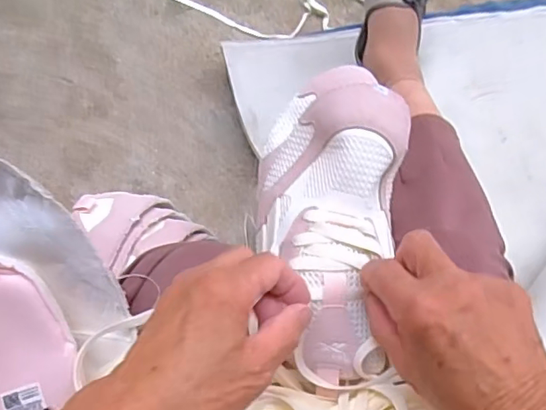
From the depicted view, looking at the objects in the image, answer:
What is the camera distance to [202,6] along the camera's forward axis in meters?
0.835

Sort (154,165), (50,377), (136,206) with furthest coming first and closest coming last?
(154,165), (136,206), (50,377)

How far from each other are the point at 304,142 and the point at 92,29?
1.920 ft

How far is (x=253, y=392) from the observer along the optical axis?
251 millimetres

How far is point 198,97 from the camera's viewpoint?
791 millimetres

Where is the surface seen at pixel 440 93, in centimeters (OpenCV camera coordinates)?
(24.9, -16.8, 80.6)

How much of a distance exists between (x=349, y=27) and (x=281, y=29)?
4.14 inches

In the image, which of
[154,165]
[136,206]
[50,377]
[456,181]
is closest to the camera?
[50,377]

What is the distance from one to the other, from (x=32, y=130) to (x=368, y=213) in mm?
596

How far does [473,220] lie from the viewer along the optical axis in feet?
1.495

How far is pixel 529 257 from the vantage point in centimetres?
71.2

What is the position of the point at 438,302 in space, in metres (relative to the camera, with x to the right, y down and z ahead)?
(0.085, 0.051, 0.278)

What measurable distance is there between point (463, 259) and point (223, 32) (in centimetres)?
57.7

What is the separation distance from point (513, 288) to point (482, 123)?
1.824 feet

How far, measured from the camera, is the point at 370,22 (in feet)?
2.304

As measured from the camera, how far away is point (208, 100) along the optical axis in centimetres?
79.1

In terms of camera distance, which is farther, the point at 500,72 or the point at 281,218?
the point at 500,72

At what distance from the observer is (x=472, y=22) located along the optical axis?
83.3 centimetres

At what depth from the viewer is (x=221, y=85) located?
0.797 m

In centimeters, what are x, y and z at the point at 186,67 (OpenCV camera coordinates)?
(-13.6, -21.2, 80.2)

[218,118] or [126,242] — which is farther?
[218,118]

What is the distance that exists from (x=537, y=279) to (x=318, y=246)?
1.534 ft

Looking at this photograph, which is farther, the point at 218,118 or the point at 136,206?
the point at 218,118
